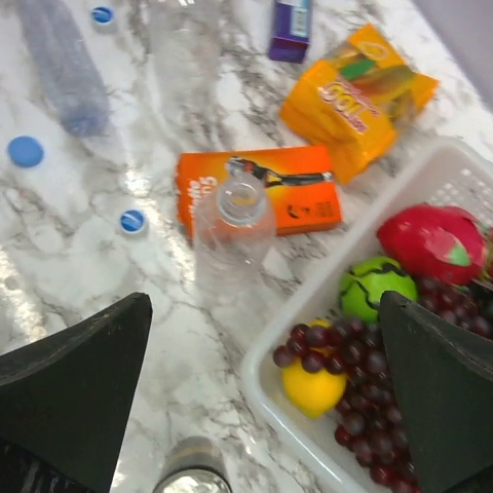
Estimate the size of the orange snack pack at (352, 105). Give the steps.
Actual size ≈ 14.9 cm
Edges: (314, 143), (401, 57)
Size in pixels = √((401 − 314)² + (143 − 57)²) = 122 px
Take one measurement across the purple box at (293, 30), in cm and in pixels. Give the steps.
Actual size ≈ 4.9 cm
Edges: (272, 28), (310, 32)
Size in pixels = √((310 − 272)² + (32 − 28)²) = 38 px
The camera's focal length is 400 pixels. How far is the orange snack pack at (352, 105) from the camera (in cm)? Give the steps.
Depth = focal length × actual size / size in pixels = 400 × 14.9 / 122 = 48.9 cm
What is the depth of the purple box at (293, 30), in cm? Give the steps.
Depth = focal length × actual size / size in pixels = 400 × 4.9 / 38 = 51.6 cm
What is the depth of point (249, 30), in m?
0.546
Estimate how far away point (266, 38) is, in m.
0.548
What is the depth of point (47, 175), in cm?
43.7
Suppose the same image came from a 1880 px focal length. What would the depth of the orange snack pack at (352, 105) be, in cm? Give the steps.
Depth = focal length × actual size / size in pixels = 1880 × 14.9 / 122 = 229.6 cm
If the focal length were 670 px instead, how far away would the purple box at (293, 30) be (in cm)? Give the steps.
Depth = focal length × actual size / size in pixels = 670 × 4.9 / 38 = 86.4 cm
